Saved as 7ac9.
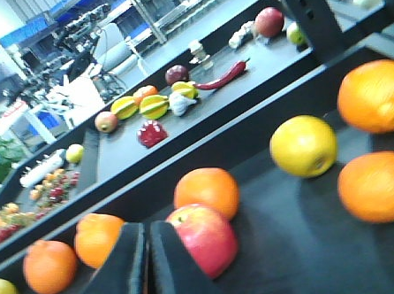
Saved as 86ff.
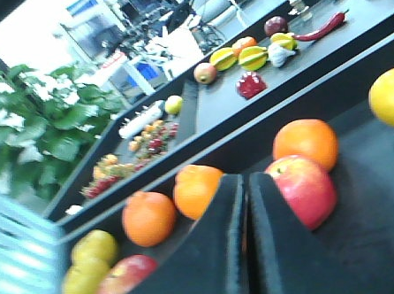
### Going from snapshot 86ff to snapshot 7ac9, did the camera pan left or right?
right

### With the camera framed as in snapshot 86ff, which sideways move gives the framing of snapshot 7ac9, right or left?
right

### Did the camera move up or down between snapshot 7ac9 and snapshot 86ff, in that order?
down

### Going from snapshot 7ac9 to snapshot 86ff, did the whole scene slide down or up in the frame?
up

